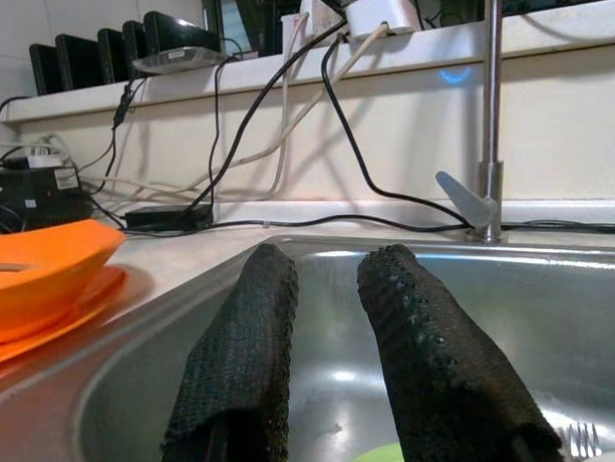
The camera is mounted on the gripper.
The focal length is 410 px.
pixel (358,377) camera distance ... 18.6 in
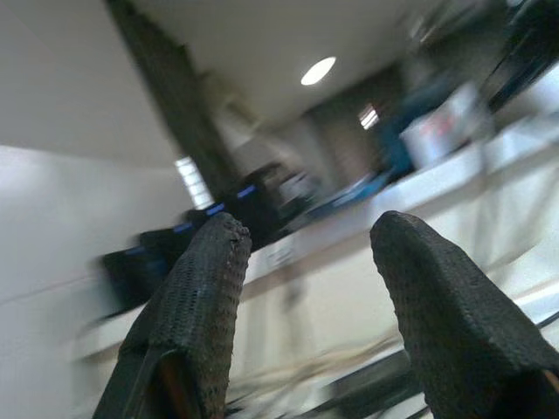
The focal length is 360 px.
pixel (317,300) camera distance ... 19.6 in
